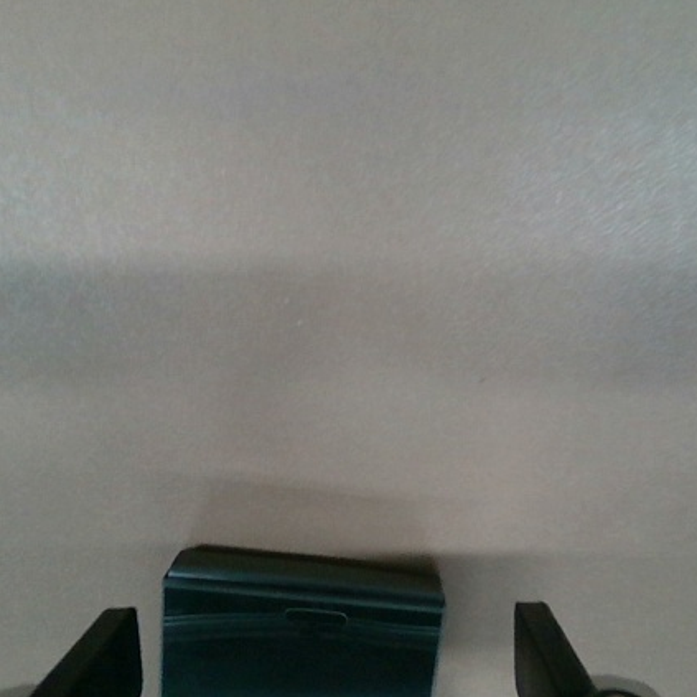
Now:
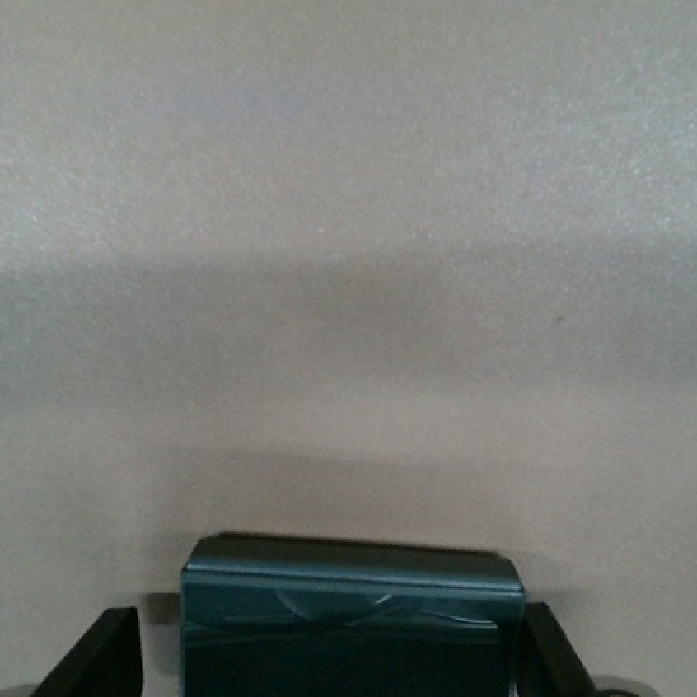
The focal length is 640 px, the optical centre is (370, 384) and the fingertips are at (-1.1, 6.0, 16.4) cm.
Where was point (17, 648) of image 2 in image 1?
[13, 647]
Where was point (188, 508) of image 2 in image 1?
[169, 522]
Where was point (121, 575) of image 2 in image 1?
[107, 578]
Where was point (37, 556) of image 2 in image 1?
[29, 555]
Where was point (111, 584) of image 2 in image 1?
[97, 586]
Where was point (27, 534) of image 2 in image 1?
[19, 534]
